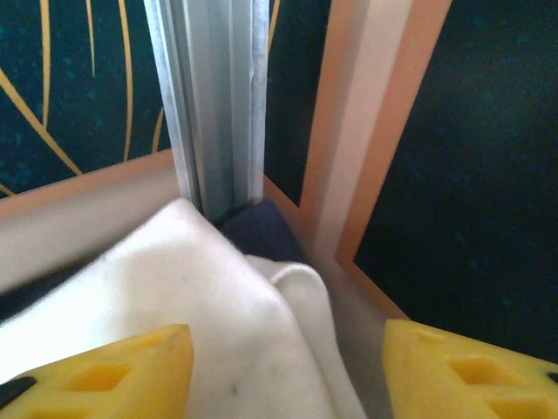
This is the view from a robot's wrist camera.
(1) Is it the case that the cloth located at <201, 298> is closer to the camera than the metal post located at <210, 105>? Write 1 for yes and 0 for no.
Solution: 1
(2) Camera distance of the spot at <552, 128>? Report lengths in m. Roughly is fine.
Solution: The estimated depth of the spot at <552, 128> from the camera is 0.08 meters.
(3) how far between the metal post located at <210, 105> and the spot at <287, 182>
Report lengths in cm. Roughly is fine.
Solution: The straight-line distance between the metal post located at <210, 105> and the spot at <287, 182> is 6 centimeters.
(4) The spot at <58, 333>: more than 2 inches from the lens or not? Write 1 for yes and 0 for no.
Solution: 1
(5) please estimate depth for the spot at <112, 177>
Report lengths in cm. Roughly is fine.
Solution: The distance from the camera to the spot at <112, 177> is 20 centimeters.
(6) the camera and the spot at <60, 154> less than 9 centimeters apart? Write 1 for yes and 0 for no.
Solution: 0
